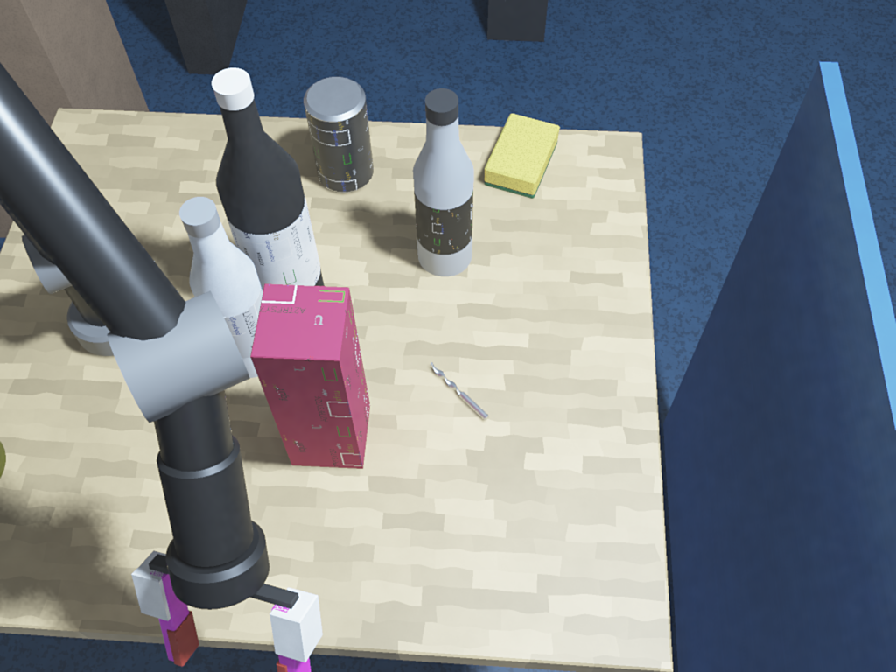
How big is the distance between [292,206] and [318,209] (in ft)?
0.716

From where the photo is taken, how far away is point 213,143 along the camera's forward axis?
43.57 inches

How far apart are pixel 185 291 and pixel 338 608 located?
1.278 ft

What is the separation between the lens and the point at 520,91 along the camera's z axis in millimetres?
2269

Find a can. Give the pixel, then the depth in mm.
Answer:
(339,133), 978 mm

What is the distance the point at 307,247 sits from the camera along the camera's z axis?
35.30 inches

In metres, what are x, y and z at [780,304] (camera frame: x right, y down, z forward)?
(0.402, -0.039, 1.104)

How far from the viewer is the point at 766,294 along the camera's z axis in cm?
116.6

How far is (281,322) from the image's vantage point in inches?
28.42

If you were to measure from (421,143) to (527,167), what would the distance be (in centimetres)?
14.3

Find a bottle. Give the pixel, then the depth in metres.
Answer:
(262,192), 0.805 metres

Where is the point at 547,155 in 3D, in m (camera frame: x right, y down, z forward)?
(0.114, -0.208, 1.054)

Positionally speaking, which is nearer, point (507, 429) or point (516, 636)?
point (516, 636)

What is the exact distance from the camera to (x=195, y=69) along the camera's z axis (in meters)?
2.295

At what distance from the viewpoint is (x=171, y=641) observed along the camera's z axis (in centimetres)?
68.5

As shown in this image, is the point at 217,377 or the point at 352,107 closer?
the point at 217,377

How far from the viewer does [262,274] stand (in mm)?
899

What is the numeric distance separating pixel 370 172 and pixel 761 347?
54.4cm

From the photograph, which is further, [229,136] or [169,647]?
[229,136]
